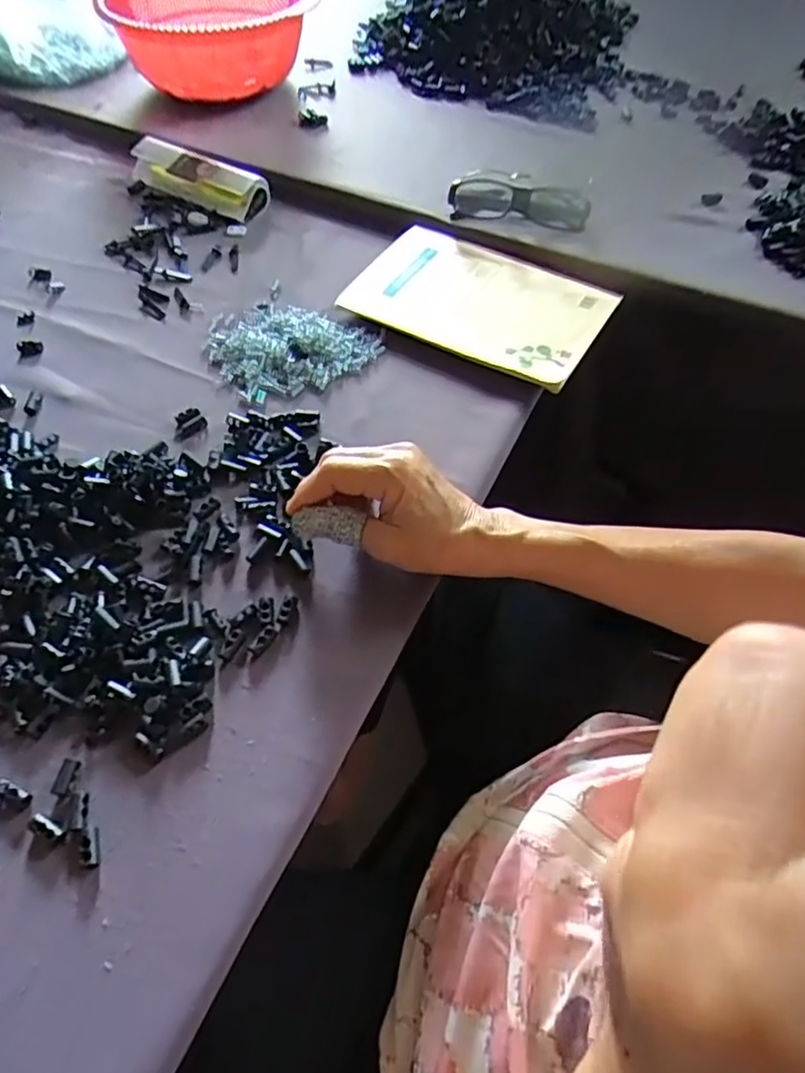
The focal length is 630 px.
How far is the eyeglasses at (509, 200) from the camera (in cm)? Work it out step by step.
Edge pixels: (447, 194), (590, 209)
True size ≈ 13.5 cm
Size in pixels = √((590 − 447)² + (209 − 194)²) = 144 px
Depth = focal length × true size ÷ size in pixels = 630 × 13.5 ÷ 144 = 59.1 cm
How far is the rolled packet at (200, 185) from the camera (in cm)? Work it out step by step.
Edge pixels: (130, 154), (269, 204)
True size ≈ 15.0 cm
Size in pixels = √((269 − 130)² + (204 − 154)²) = 148 px
Depth = focal length × true size ÷ size in pixels = 630 × 15.0 ÷ 148 = 63.9 cm
